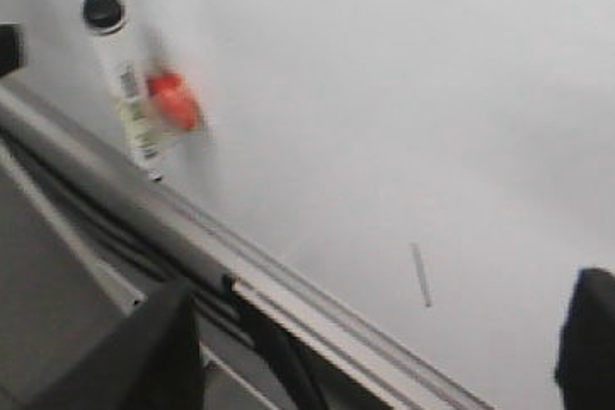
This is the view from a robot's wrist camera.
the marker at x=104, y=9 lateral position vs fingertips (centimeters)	9.9 to the left
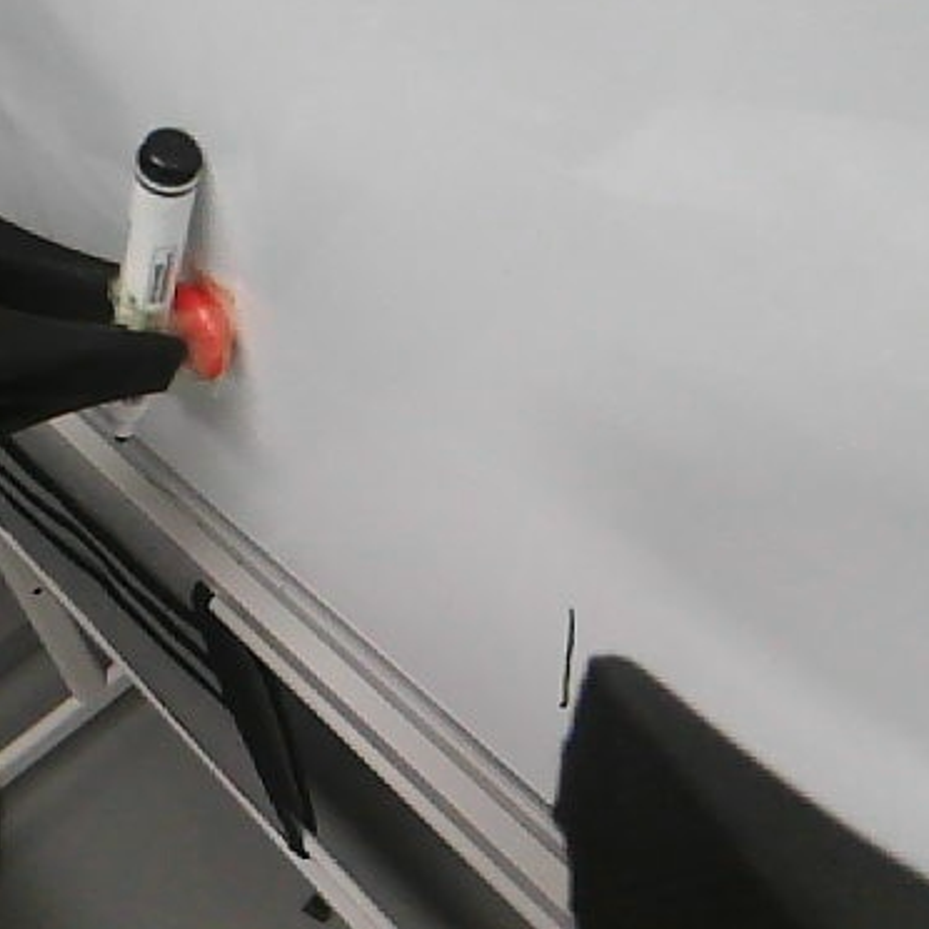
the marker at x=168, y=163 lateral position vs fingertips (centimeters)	2.6 to the left
